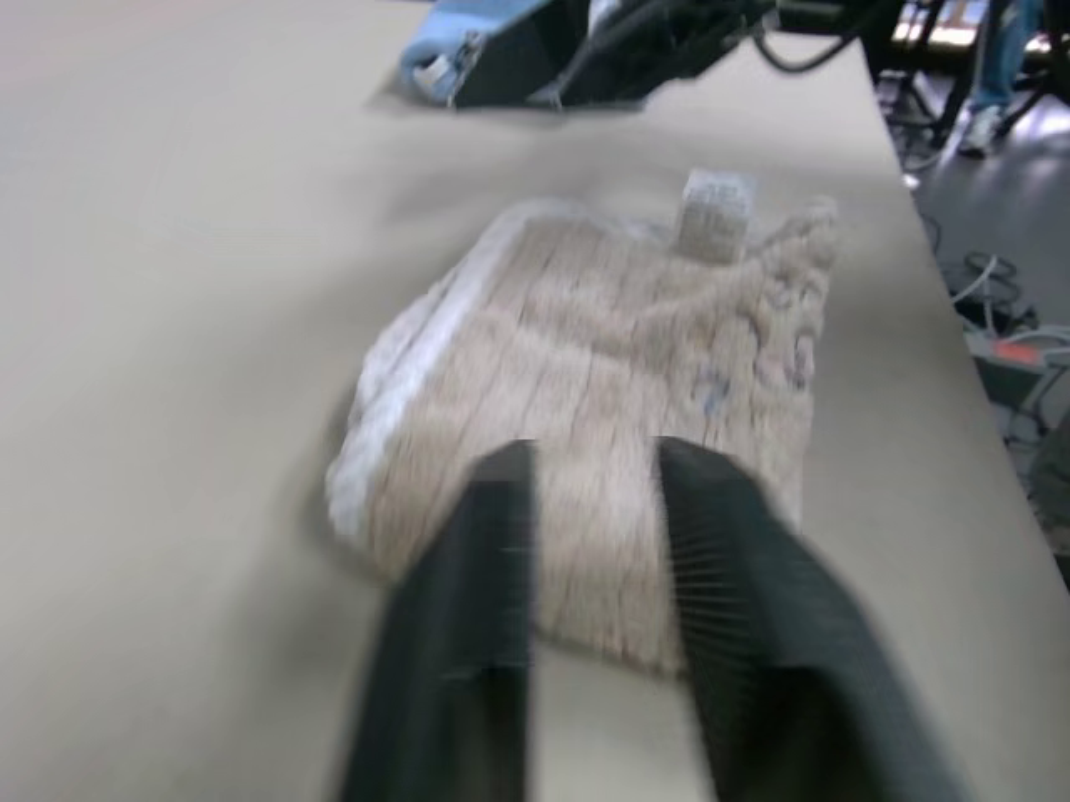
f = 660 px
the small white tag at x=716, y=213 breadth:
0.024 metres.
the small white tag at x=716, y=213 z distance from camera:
0.228 metres.
